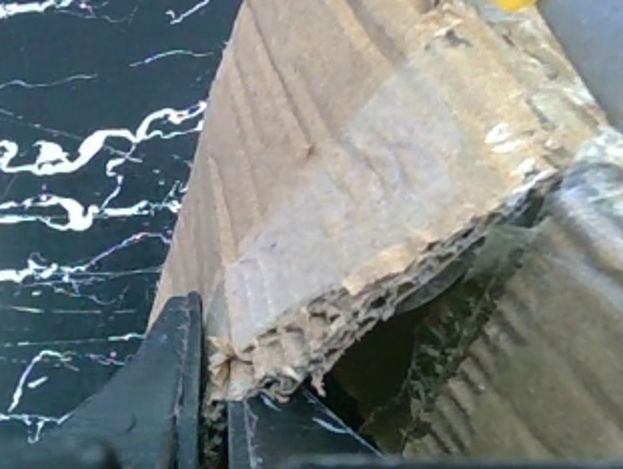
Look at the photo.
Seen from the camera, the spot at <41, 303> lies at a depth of 43.9 cm.
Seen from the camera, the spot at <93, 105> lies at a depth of 48.1 cm.
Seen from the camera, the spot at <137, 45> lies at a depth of 49.3 cm.
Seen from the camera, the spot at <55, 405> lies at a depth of 41.7 cm.
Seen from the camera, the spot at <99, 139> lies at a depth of 47.3 cm.
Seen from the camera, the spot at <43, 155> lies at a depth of 47.2 cm.
